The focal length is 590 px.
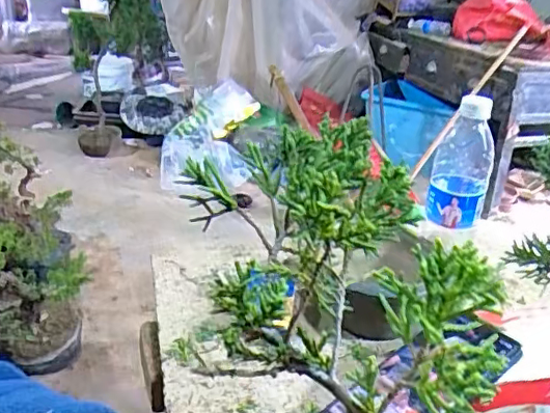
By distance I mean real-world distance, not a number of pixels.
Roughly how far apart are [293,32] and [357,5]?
1.582 ft

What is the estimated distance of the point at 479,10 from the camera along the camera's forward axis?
226.2 cm

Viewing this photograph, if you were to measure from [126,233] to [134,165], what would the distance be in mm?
675

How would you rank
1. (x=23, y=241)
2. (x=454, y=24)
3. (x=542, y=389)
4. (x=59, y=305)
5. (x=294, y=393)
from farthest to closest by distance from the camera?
(x=454, y=24) > (x=23, y=241) > (x=59, y=305) > (x=294, y=393) > (x=542, y=389)

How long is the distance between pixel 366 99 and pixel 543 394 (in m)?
2.130

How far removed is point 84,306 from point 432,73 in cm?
167.5

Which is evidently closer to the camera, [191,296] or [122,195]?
[191,296]

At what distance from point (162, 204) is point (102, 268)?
1.366 feet

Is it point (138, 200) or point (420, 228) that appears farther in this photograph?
point (138, 200)

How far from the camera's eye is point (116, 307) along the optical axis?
1.693 m

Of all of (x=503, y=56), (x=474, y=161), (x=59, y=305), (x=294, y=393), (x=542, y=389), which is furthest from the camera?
(x=503, y=56)

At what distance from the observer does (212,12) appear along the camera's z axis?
8.226 feet

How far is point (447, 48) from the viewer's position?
2.260m

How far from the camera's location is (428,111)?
8.096 ft

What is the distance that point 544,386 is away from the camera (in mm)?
459

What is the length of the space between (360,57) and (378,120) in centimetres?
30.5

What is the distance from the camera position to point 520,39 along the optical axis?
2.111 m

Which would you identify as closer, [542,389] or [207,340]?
[542,389]

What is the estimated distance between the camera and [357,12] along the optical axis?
2.720 meters

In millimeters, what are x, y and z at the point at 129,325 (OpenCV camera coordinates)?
(-403, 328, 1618)

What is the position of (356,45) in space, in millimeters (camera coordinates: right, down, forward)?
(351, -695, 2520)

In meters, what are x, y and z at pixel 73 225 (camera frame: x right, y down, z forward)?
(-0.766, 0.073, 2.220)

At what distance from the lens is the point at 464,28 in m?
2.310
